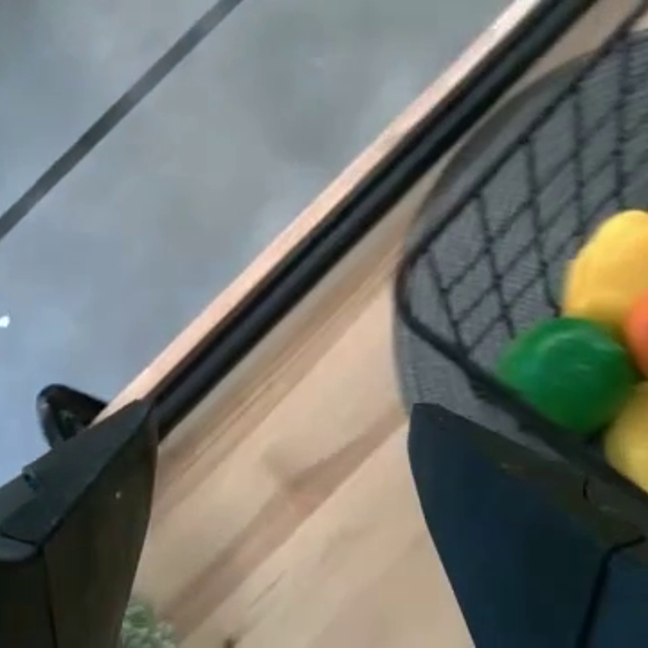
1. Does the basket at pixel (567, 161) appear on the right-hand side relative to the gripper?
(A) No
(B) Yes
(B) Yes
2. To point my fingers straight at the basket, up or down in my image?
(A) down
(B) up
(B) up
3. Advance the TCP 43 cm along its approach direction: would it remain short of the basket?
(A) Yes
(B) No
(B) No
